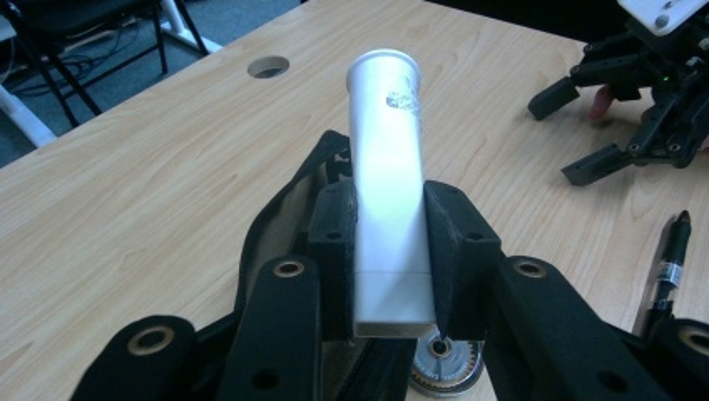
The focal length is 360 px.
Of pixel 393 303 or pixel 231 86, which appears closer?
pixel 393 303

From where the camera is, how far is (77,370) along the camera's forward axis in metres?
0.218

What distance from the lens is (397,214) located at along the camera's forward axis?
10.0 cm

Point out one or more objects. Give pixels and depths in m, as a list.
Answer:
- white tube (385, 167): 0.112 m

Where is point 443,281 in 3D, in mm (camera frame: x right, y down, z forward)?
(21, 19, 83)

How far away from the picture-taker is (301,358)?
0.052 m

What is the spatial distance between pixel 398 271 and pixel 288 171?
23.7cm

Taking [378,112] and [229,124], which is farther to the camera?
[229,124]

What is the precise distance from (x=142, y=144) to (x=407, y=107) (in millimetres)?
310

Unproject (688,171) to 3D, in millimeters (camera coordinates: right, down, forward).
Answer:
(273, -24, 293)

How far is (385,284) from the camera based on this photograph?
0.299 feet

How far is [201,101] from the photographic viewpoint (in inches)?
15.30

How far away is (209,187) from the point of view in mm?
307

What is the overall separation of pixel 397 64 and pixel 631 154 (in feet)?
0.673

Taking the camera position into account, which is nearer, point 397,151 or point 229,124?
point 397,151

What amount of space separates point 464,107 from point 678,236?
0.648 ft

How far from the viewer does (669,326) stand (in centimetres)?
6.0

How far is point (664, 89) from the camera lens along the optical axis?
251 mm
